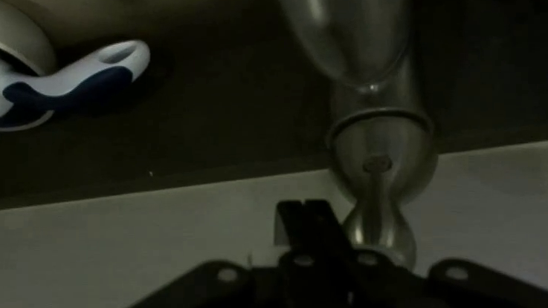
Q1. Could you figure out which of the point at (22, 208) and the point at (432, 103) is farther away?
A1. The point at (22, 208) lies farther out.

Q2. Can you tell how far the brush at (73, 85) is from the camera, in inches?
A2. Roughly 14.7 inches.

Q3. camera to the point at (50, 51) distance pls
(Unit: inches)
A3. 15.7 inches.

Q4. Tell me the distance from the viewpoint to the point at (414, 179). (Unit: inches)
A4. The depth is 9.6 inches.

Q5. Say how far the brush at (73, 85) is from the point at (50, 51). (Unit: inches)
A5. About 1.9 inches, straight-line.

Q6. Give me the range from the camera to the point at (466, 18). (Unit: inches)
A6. I'd say 14.8 inches.

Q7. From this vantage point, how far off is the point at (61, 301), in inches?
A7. Roughly 15.6 inches.

